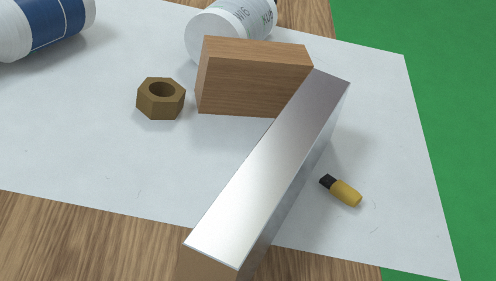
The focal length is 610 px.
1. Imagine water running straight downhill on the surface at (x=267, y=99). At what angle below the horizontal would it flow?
90 deg.
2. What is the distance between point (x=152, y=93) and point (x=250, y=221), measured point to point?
0.226 meters.
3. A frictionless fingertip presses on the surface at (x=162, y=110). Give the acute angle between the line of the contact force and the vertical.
90 deg.
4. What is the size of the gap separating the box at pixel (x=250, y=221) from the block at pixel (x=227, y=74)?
0.008 meters.
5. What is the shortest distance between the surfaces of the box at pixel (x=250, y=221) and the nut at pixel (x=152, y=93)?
0.095 meters.
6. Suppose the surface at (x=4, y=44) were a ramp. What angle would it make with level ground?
87 deg.
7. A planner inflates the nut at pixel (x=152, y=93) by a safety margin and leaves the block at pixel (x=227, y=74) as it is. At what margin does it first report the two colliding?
0.014 meters.
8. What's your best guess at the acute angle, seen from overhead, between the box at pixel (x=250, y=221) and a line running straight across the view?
67 deg.
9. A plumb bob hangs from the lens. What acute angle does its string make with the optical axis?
53 deg.
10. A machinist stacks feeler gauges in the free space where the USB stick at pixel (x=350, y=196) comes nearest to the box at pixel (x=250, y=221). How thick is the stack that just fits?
0.010 meters.
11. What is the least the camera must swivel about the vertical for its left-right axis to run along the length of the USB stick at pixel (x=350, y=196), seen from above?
41 deg.
